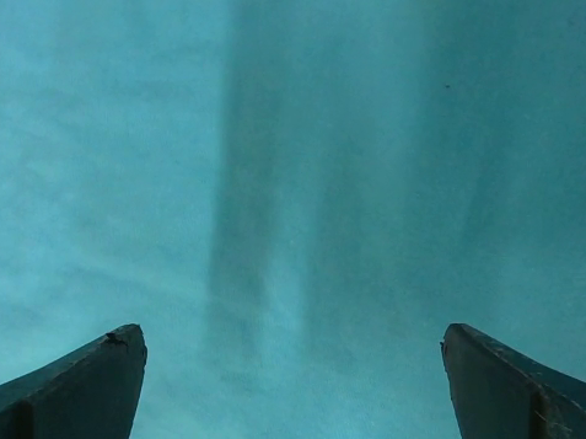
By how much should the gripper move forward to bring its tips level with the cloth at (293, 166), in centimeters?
6.3 centimeters
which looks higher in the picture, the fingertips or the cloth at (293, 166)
the cloth at (293, 166)
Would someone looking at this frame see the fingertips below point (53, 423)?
no
